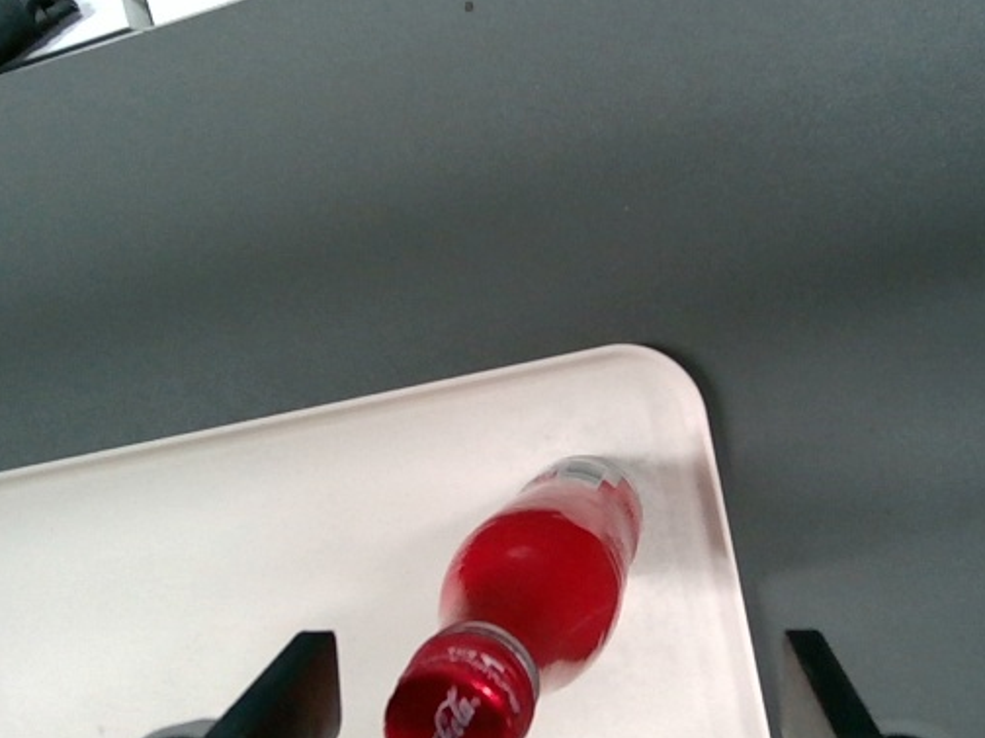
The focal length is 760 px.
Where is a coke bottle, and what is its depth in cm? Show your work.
Location: (536, 576)
Endpoints: (443, 590), (592, 658)
Apparent size = √((592 − 443)² + (658 − 590)²) = 164 px
Real size ≈ 4.3 cm
Distance = focal length × real size / apparent size = 760 × 4.3 / 164 = 19.9 cm
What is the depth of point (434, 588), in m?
0.326
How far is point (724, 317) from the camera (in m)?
0.312
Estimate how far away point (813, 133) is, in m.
0.306
